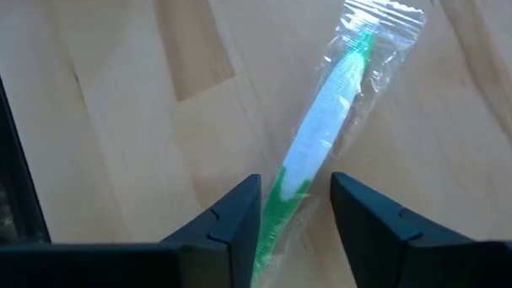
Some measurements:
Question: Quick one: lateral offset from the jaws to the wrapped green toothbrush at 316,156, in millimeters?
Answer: right: 2mm

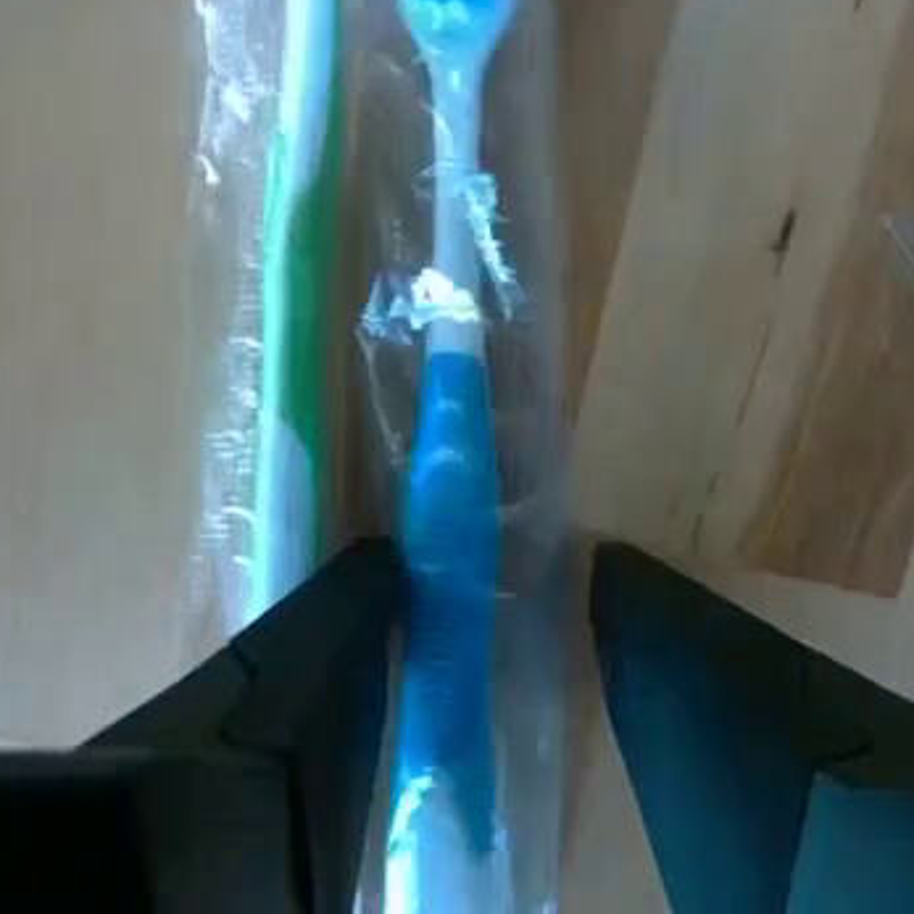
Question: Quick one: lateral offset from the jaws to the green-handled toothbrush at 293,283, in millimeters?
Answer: left: 24mm

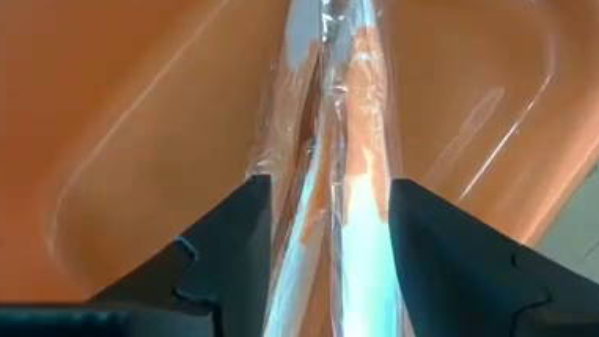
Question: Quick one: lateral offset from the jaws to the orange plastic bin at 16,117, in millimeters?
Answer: left: 87mm

